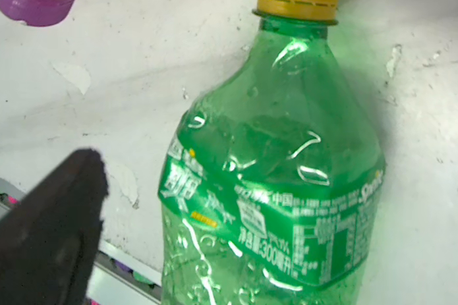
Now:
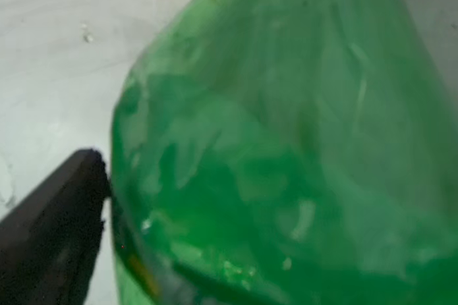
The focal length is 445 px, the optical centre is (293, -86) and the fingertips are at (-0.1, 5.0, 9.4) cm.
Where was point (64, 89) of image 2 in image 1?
[171, 128]
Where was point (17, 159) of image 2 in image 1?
[141, 174]
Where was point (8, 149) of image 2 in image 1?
[136, 167]
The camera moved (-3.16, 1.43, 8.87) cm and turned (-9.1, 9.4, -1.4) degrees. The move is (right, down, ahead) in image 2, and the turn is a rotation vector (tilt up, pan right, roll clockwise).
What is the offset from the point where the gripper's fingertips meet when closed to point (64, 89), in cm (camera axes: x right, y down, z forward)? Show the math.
In image 1: (171, 128)
Lens distortion: small, but non-square pixels can throw off triangulation
Depth by eye ≈ 12.7 cm
Right of the camera ≈ -6.5 cm
Down from the camera ≈ 4.7 cm
Offset = (right, down, depth) - fingertips = (-6.5, 4.7, 12.7) - (-0.1, 5.0, 9.4) = (-6.4, -0.3, 3.3) cm
Is that point where the fingertips would close? no
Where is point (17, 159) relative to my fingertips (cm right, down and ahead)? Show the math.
In image 1: (141, 174)
Lens distortion: small, but non-square pixels can throw off triangulation
Depth by eye ≈ 13.7 cm
Right of the camera ≈ -8.5 cm
Down from the camera ≈ 7.1 cm
Offset = (right, down, depth) - fingertips = (-8.5, 7.1, 13.7) - (-0.1, 5.0, 9.4) = (-8.4, 2.1, 4.3) cm
Is that point where the fingertips would close? no
